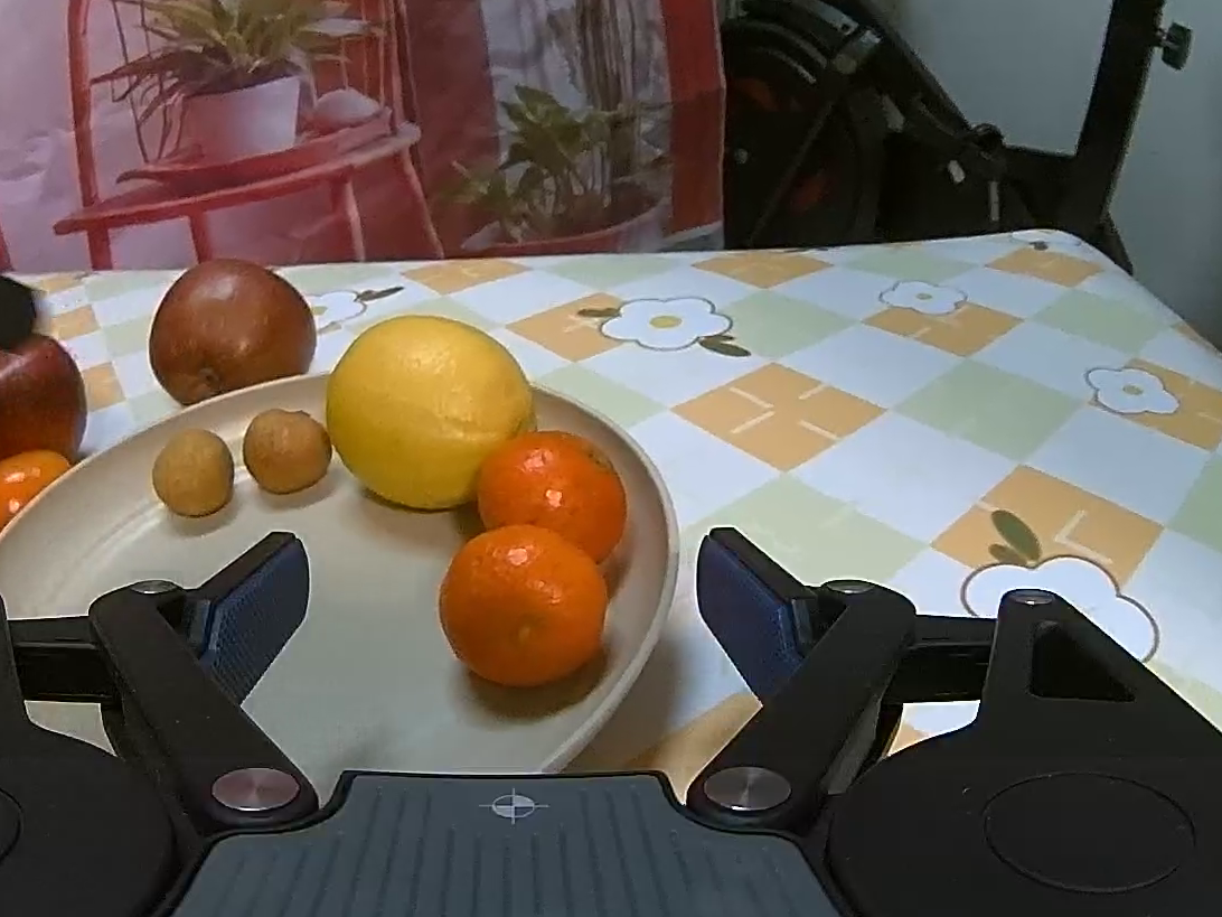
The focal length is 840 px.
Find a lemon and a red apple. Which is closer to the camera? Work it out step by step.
Lemon: at (431, 412), depth ≈ 22.2 cm
Red apple: at (6, 401), depth ≈ 25.9 cm
Comparison: 22.2 < 25.9
Closer to the camera: lemon
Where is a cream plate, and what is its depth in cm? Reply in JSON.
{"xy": [652, 574], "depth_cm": 18.1}
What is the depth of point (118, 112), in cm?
83.8
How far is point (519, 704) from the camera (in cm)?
17.4
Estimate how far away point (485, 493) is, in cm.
20.7
